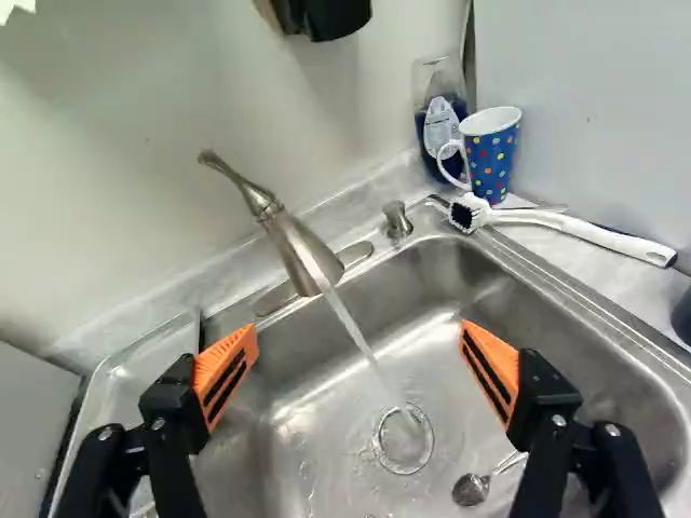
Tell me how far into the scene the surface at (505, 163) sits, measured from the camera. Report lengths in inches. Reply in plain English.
The surface at (505, 163) lies at roughly 16.3 inches from the camera.
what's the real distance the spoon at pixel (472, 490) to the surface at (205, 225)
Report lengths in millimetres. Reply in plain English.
The 3D distance between the spoon at pixel (472, 490) and the surface at (205, 225) comes to 623 millimetres.
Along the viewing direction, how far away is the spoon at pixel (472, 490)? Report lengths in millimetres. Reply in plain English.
The spoon at pixel (472, 490) is at a depth of 386 millimetres.
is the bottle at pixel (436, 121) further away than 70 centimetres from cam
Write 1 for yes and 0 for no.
0
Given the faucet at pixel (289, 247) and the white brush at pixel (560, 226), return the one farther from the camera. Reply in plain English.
As for the faucet at pixel (289, 247) and the white brush at pixel (560, 226), the farther away is the white brush.
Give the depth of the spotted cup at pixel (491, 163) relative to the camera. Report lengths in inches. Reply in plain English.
The camera sees the spotted cup at pixel (491, 163) at a depth of 16.2 inches.
